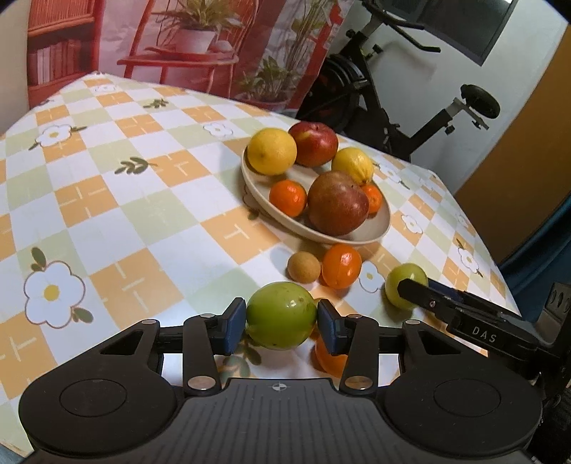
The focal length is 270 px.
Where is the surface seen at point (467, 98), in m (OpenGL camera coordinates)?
(0.778, 0.596, -0.788)

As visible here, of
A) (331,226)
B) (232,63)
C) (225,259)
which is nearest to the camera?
(225,259)

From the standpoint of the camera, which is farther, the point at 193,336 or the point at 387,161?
the point at 387,161

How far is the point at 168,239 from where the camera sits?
8.34 inches

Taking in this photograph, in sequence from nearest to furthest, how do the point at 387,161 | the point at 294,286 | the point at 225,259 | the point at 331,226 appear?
the point at 294,286
the point at 225,259
the point at 331,226
the point at 387,161

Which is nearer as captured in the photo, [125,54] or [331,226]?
[331,226]

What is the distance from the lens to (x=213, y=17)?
60.3cm

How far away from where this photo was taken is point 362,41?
1002 mm

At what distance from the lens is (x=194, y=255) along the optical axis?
0.21 meters

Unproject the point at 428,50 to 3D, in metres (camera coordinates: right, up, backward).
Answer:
(0.767, 0.995, -0.957)

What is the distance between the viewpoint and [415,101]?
1.19 m

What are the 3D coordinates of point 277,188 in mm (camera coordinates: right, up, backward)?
(-3, 52, -257)

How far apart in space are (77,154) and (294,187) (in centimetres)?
25.1

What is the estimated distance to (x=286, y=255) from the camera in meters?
0.25

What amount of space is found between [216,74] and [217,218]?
826 mm

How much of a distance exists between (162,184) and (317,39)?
1147 millimetres

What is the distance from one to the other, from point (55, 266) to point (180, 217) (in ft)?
0.40

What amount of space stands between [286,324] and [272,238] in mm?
128

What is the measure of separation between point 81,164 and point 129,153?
0.06 meters

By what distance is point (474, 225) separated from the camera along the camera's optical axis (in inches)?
30.36

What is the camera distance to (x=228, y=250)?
0.23 meters

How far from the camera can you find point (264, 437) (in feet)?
0.14

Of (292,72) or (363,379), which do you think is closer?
(363,379)
